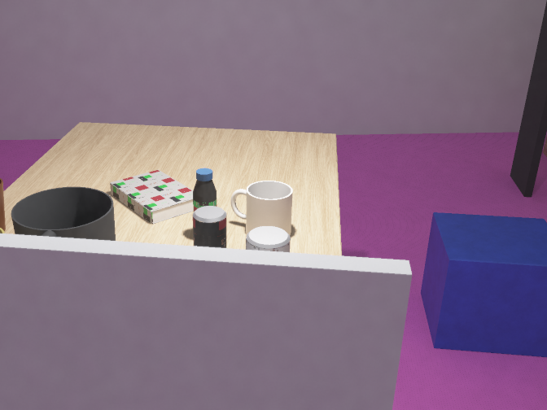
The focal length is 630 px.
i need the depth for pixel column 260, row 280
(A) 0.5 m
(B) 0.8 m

A

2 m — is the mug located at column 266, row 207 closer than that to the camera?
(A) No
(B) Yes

B

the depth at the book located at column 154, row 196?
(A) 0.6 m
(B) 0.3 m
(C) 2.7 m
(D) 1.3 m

D

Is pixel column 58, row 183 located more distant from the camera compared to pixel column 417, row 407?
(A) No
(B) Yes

A

